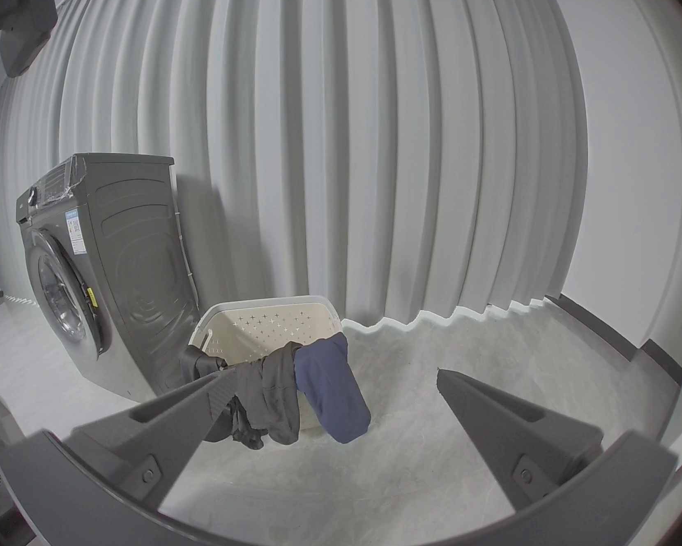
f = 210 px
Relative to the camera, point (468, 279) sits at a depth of 108.8 centimeters.
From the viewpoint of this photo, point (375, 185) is 80.8 centimeters away.
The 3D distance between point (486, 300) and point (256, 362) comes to 119.1 centimeters.
